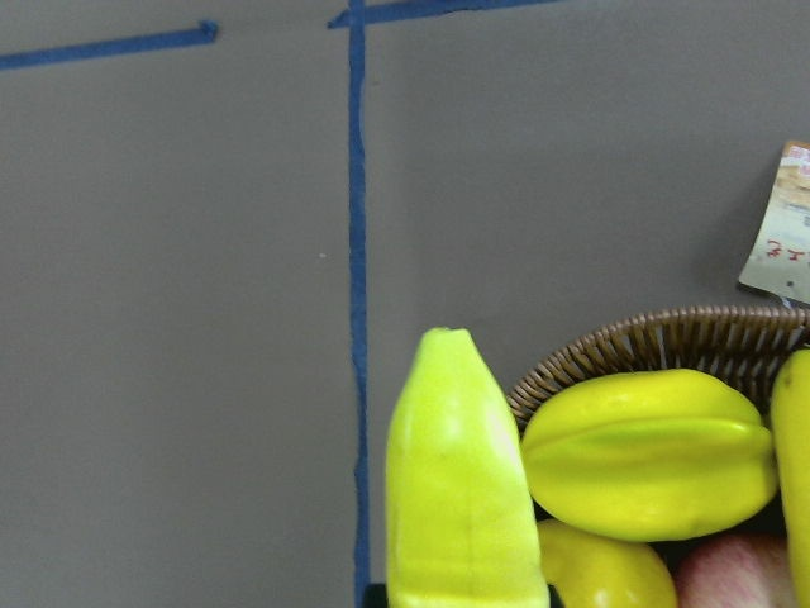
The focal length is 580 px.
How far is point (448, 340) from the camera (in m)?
0.145
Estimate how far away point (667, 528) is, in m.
0.233
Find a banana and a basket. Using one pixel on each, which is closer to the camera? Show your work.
Banana: at (791, 386), depth: about 22.9 cm
Basket: at (741, 345), depth: about 26.0 cm
Comparison: 22.9 < 26.0
Closer: banana
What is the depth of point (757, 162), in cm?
28.3
